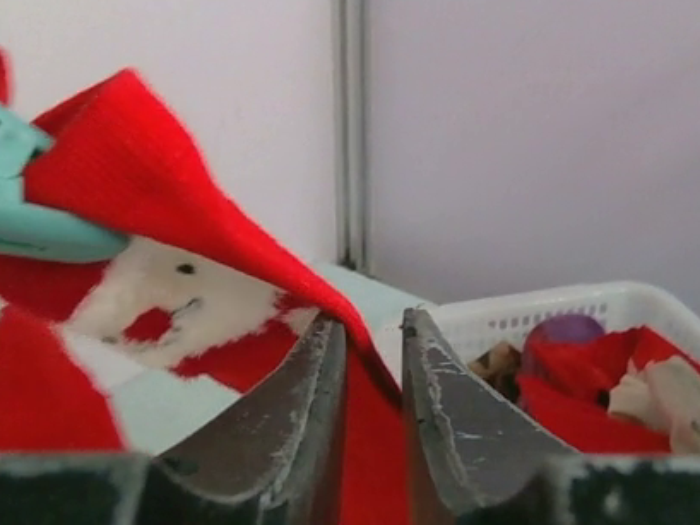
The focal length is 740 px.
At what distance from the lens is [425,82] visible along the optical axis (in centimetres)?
76.2

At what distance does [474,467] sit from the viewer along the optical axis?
0.238 feet

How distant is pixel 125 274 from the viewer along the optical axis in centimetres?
15.6

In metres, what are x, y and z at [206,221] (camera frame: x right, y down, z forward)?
(-0.028, -0.008, 0.146)

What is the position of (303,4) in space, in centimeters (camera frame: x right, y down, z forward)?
(-4.6, -25.8, 72.7)

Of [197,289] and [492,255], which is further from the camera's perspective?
[492,255]

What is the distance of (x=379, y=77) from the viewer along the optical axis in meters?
0.794

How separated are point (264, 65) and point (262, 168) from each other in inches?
4.08

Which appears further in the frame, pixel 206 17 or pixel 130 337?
pixel 206 17

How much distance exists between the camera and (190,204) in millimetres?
145

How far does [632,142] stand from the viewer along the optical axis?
65.5 cm

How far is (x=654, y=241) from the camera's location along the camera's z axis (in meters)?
0.680

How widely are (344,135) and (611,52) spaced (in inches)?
12.25

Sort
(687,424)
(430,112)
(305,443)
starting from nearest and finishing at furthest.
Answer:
1. (305,443)
2. (687,424)
3. (430,112)

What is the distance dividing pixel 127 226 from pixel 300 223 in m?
0.685

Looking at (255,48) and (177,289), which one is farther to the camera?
(255,48)

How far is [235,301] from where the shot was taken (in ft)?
0.523

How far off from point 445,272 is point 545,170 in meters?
0.186

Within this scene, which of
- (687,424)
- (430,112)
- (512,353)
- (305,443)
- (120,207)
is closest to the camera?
(305,443)

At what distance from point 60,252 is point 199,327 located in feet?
0.110

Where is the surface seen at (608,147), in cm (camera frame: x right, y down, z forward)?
(24.1, -10.7, 67.1)

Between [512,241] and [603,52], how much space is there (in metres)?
0.223

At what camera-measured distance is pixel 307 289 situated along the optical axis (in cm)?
14.6
